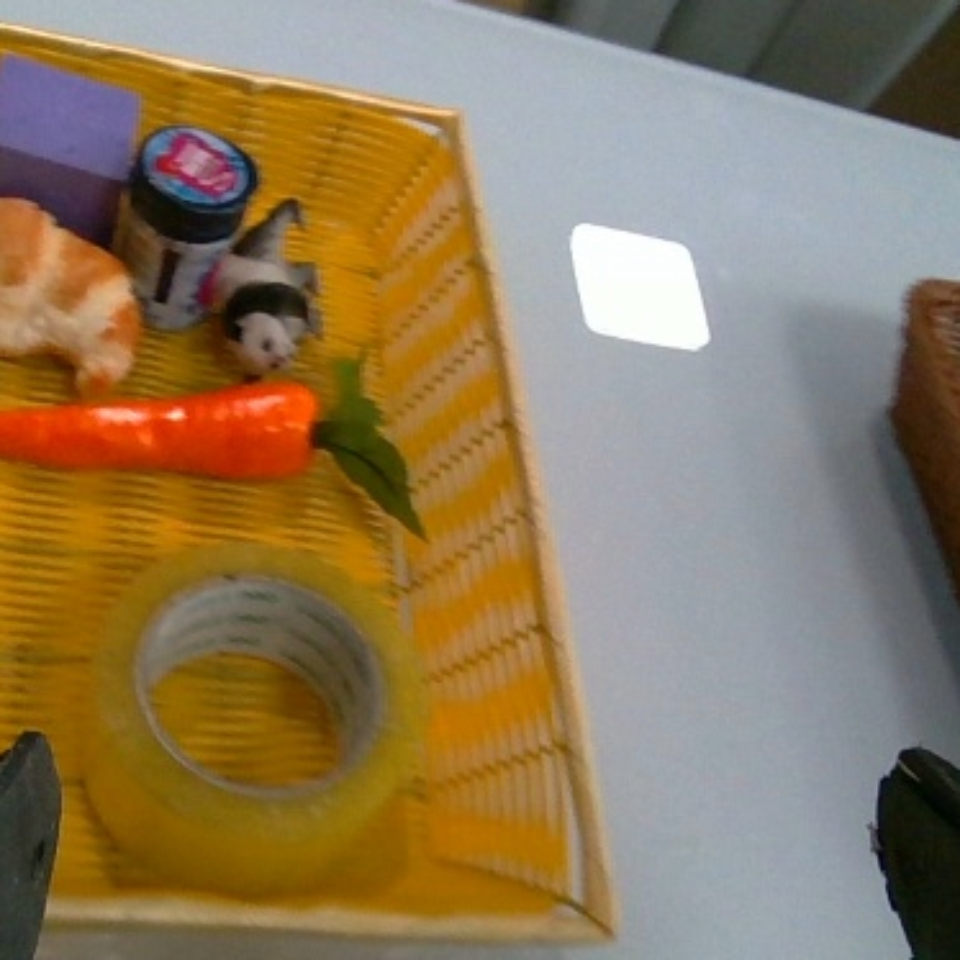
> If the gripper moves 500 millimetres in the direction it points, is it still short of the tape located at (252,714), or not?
no
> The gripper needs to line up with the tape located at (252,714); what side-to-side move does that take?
left: 5.1 centimetres
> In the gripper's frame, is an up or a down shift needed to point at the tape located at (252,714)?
down
